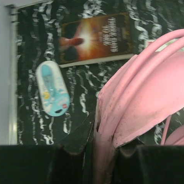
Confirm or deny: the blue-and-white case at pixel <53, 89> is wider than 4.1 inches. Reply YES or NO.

NO

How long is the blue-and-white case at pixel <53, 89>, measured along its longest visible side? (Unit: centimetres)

Approximately 16.9 centimetres

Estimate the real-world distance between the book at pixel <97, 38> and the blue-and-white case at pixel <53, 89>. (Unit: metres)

Approximately 0.192 metres

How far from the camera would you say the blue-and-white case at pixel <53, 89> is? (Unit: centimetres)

Approximately 47.0 centimetres

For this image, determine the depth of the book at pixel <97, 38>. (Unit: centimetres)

Approximately 46.9 centimetres

